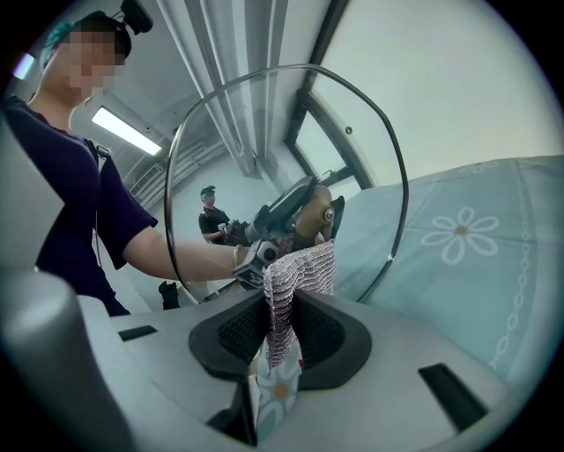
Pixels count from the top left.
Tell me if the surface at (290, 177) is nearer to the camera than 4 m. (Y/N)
Y
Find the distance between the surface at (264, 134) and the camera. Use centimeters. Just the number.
171.7
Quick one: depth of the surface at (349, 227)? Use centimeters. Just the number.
45.1
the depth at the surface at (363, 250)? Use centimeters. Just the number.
28.9
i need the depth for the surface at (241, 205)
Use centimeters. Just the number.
277.8
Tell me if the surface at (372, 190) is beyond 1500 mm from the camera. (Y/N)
N
